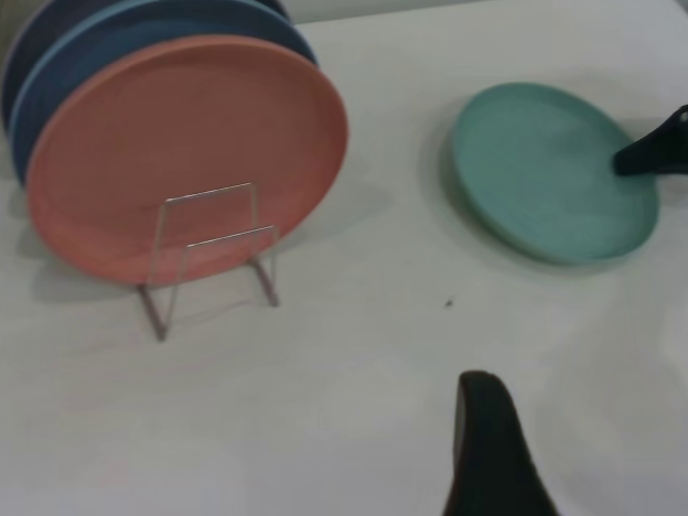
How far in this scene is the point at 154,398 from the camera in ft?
1.439

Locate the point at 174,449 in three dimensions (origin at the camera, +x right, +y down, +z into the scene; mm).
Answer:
(-106, 120, 424)

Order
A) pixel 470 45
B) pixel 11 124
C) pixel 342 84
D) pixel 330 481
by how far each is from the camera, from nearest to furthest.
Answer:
pixel 11 124 → pixel 330 481 → pixel 342 84 → pixel 470 45

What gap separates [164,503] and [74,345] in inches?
4.74

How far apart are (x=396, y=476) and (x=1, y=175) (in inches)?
14.10

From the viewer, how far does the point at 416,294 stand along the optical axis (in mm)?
526

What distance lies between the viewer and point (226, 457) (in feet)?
1.403

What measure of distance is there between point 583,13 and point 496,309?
0.442 m

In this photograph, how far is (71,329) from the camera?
17.81 inches

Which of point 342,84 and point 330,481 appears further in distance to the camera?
point 342,84

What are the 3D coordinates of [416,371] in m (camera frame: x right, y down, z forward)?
(0.052, 0.082, 0.490)

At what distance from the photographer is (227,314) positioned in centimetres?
48.3

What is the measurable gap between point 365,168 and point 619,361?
0.854 feet

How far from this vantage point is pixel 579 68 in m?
0.734

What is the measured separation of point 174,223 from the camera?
462mm

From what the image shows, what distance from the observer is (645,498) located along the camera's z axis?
0.472m

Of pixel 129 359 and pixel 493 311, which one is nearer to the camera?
pixel 129 359

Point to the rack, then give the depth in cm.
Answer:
(214,253), 49.2 cm
